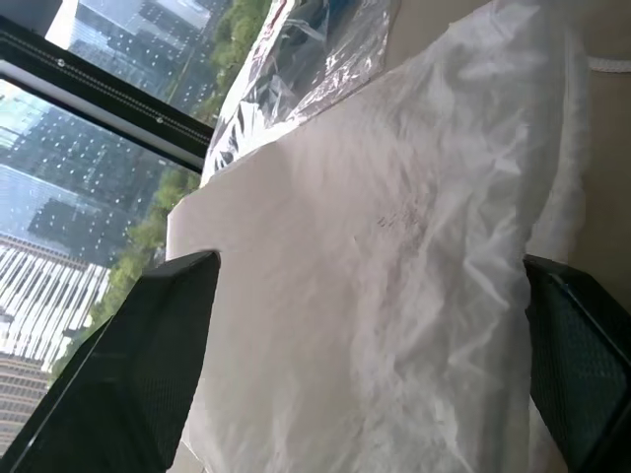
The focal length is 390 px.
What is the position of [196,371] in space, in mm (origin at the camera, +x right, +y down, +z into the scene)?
(-26, 30, 86)

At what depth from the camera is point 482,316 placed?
7.6 cm

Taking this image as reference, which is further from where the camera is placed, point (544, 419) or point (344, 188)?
point (344, 188)

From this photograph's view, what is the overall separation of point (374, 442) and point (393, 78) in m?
0.118

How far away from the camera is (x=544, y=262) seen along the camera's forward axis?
0.079 m

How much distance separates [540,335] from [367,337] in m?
0.046

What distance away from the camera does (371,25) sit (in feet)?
0.809

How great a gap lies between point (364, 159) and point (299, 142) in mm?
54

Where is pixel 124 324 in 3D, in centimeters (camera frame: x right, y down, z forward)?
(-3.1, 1.4, 6.3)

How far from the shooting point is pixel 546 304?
0.077m

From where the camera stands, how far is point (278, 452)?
4.85 inches

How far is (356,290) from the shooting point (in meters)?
0.129

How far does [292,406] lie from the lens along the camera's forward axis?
0.133m

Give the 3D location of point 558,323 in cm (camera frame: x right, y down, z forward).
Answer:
(4.6, 1.6, 7.3)

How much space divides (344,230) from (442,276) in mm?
64

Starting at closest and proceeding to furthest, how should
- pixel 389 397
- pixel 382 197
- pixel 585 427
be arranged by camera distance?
pixel 585 427
pixel 389 397
pixel 382 197

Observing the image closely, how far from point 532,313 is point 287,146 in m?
0.147

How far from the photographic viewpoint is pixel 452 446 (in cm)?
7.3

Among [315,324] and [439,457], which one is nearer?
[439,457]

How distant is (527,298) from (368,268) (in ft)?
0.184

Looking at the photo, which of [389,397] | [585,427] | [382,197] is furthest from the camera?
[382,197]

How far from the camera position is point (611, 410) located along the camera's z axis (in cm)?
6.1

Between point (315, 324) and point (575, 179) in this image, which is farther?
point (315, 324)
